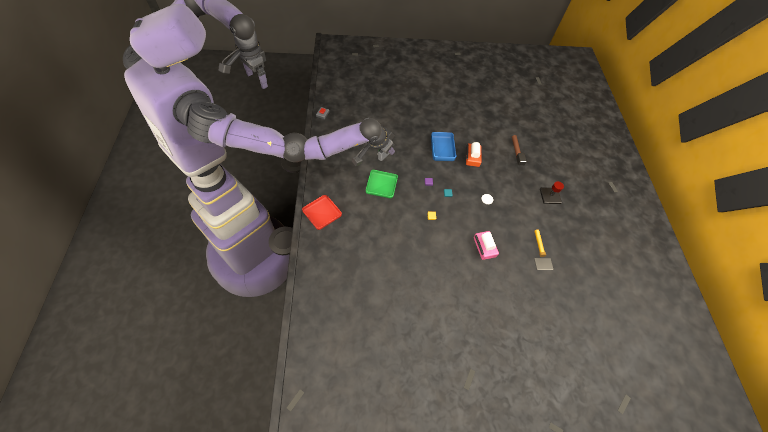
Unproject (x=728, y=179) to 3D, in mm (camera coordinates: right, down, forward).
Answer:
(1297, -137, 1417)

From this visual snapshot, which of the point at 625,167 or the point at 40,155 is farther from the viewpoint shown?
the point at 40,155

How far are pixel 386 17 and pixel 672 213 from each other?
7.026ft

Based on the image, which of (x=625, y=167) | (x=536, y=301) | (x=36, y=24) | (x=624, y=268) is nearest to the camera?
(x=536, y=301)

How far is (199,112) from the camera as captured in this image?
0.977 m

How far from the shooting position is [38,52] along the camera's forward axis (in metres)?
1.822

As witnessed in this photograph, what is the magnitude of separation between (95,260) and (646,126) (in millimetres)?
2924

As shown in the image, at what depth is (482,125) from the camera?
1618 millimetres

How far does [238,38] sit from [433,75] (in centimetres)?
95.9

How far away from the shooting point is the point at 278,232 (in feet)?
4.456

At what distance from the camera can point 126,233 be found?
2103mm

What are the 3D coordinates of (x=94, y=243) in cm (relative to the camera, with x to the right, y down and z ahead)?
(-158.6, 15.1, 206.2)

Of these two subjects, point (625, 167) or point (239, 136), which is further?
point (625, 167)

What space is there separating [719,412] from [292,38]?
3.056 m

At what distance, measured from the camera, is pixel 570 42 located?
8.379 feet

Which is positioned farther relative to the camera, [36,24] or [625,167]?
[36,24]

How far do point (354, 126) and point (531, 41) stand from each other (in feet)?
7.929

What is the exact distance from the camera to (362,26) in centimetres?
273.9

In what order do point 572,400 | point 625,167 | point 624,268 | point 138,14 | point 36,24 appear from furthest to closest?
point 138,14
point 36,24
point 625,167
point 624,268
point 572,400

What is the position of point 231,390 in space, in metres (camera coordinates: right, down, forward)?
(-0.709, 0.811, 1.749)

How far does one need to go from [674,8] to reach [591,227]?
116.3 centimetres

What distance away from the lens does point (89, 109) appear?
85.42 inches

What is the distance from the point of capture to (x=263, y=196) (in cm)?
227.9
